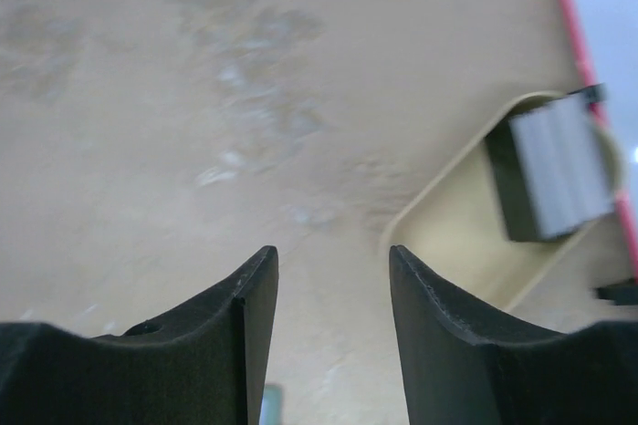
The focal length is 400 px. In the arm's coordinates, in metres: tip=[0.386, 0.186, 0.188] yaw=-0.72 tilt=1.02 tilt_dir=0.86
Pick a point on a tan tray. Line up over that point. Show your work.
Tan tray: at (449, 226)
Going straight down, the gripper lands at: (340, 257)
Offset right in the image ~ 0.089 m
Offset up in the image ~ 0.023 m
Image right, in the arm's axes = (cos(yaw), sin(yaw)) = (cos(-0.72), sin(-0.72)) = (0.752, -0.659)
Image up, in the arm's axes = (-sin(yaw), cos(yaw)) = (0.659, 0.752)
Move = offset right * image right + offset up * image up = 0.089 * (0.752, -0.659) + 0.023 * (0.659, 0.752) = (0.082, -0.041) m
Goal = tip + move = (0.386, 0.186) + (0.082, -0.041) = (0.468, 0.145) m
Distance to move = sqrt(0.082**2 + (-0.041)**2) = 0.092 m
Lined up before moving (within 0.02 m)? 0.092 >= 0.02, so no
